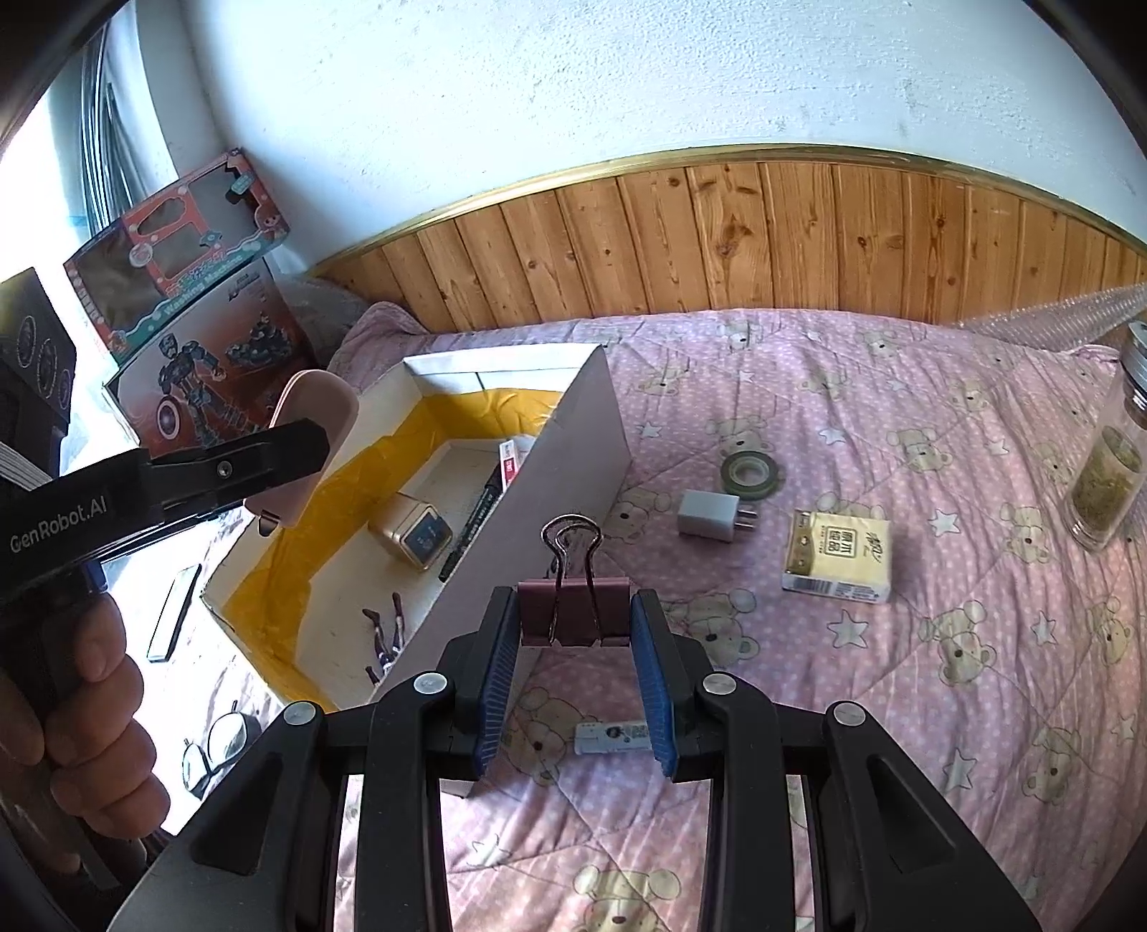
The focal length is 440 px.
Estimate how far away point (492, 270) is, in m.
0.645
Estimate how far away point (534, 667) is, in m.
0.280
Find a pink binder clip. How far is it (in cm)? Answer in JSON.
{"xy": [574, 603], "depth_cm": 12.1}
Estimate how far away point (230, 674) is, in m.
0.335
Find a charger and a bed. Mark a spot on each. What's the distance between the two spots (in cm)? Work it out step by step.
Charger: pixel (710, 517), depth ~ 30.5 cm
Bed: pixel (897, 646), depth ~ 20.8 cm
Difference in the image plane ~ 13.1 cm
Depth difference = 30.5 - 20.8 = 9.7 cm
Total distance = sqrt(difference in the image plane**2 + depth difference**2) = sqrt(13.1**2 + 9.7**2) = 16.3 cm
